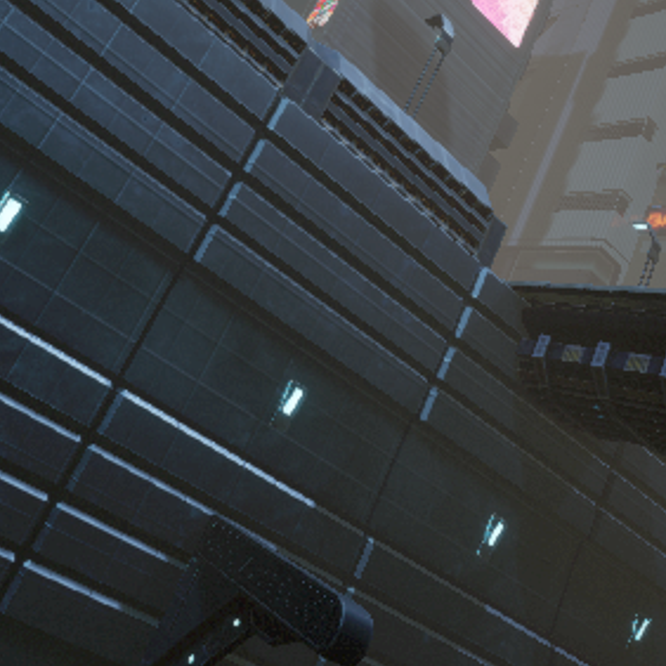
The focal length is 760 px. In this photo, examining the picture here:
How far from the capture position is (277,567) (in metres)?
11.7

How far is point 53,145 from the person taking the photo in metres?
10.9

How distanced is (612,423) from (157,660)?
1003cm

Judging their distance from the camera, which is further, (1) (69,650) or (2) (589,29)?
(2) (589,29)

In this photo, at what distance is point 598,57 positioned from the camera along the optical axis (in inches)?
2382

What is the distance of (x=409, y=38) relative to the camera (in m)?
29.7

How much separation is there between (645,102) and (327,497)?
162 feet

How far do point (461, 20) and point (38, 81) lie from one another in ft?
81.3

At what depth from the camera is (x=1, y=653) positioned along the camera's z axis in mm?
11607

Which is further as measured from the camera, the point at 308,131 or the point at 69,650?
the point at 308,131

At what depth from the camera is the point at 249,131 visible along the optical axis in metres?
13.0

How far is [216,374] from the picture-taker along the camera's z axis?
13350 millimetres

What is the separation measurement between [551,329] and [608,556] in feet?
20.3

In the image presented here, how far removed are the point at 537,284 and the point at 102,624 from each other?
35.2 ft

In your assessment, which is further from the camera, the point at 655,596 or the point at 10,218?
the point at 655,596

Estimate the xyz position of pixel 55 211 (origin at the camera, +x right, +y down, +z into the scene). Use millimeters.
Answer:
(-4385, -1911, 11256)

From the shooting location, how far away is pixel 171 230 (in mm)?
12292

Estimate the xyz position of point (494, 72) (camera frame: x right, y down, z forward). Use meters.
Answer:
(6.86, -11.42, 32.70)

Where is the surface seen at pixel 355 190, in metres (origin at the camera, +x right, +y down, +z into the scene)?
(0.38, -2.82, 14.57)

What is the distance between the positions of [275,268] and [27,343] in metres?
4.64

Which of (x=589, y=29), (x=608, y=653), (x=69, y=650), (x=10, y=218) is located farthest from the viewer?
(x=589, y=29)

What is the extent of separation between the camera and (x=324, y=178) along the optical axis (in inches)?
558

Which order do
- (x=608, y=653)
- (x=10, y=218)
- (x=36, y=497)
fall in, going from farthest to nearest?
(x=608, y=653) → (x=36, y=497) → (x=10, y=218)
